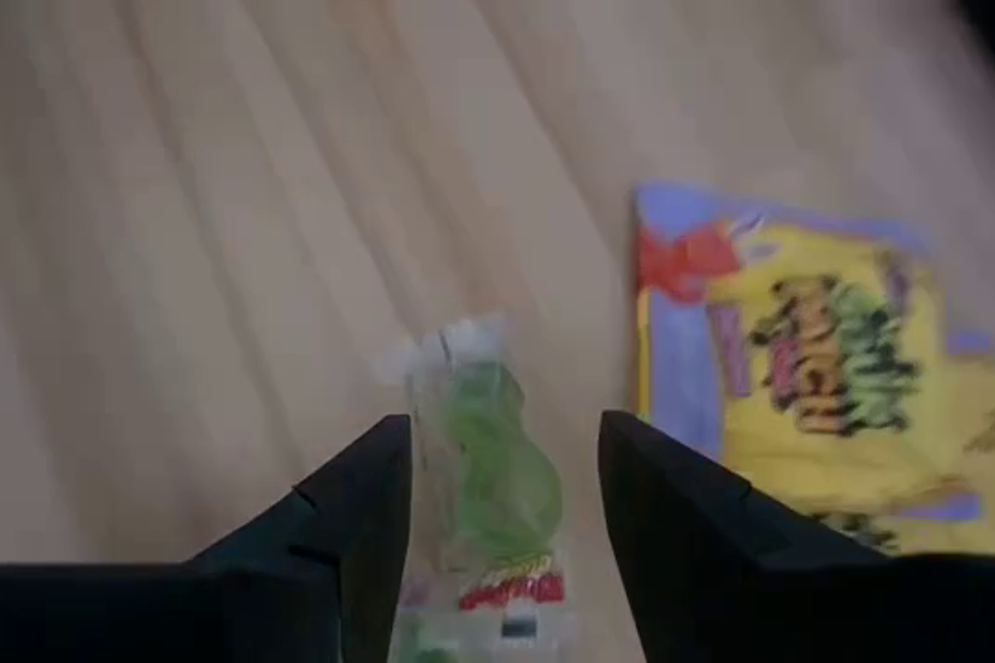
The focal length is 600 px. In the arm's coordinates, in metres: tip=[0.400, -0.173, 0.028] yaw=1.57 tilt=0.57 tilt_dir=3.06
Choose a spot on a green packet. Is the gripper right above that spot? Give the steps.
Green packet: pixel (485, 452)
Where the gripper would land: (473, 442)
Offset right in the picture ~ 0.002 m
Offset up in the picture ~ -0.002 m
Picture right, in the arm's axes = (cos(yaw), sin(yaw)) = (cos(1.57), sin(1.57)) = (0.001, 1.000)
Picture up, in the arm's axes = (-sin(yaw), cos(yaw)) = (-1.000, 0.001)
Move = offset right * picture right + offset up * picture up = 0.002 * (0.001, 1.000) + (-0.002) * (-1.000, 0.001) = (0.002, 0.002) m
Goal = tip + move = (0.400, -0.173) + (0.002, 0.002) = (0.402, -0.171) m
Length of the move = sqrt(0.002**2 + 0.002**2) = 0.003 m
Lined up (within 0.02 m)? 0.003 < 0.02, so yes
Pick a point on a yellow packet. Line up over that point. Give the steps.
Yellow packet: pixel (817, 395)
Where the gripper would land: (473, 442)
Offset right in the picture ~ 0.080 m
Offset up in the picture ~ 0.011 m
Picture right, in the arm's axes = (cos(yaw), sin(yaw)) = (cos(1.57), sin(1.57)) = (0.001, 1.000)
Picture up, in the arm's axes = (-sin(yaw), cos(yaw)) = (-1.000, 0.001)
Move = offset right * picture right + offset up * picture up = 0.080 * (0.001, 1.000) + 0.011 * (-1.000, 0.001) = (-0.011, 0.080) m
Goal = tip + move = (0.400, -0.173) + (-0.011, 0.080) = (0.389, -0.093) m
Length of the move = sqrt((-0.011)**2 + 0.080**2) = 0.081 m
Already lined up (within 0.02 m)? 0.081 >= 0.02, so no
